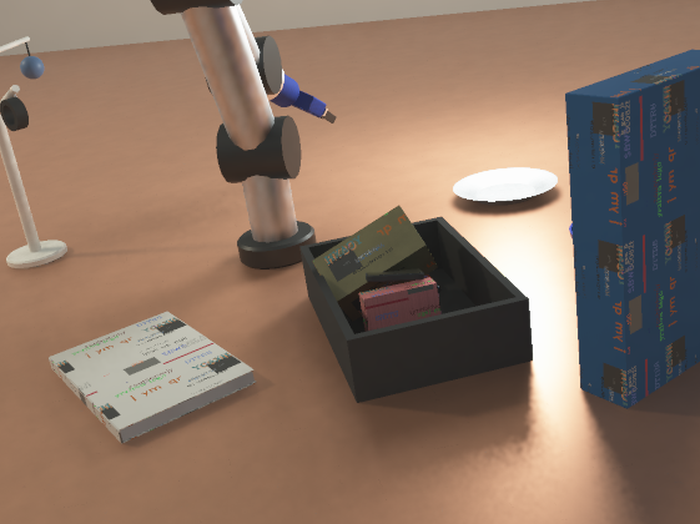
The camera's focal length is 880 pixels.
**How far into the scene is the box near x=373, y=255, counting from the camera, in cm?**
approximately 106.7 centimetres

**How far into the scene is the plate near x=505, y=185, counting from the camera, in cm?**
approximately 152.0 centimetres

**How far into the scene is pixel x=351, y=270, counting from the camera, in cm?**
approximately 106.8 centimetres

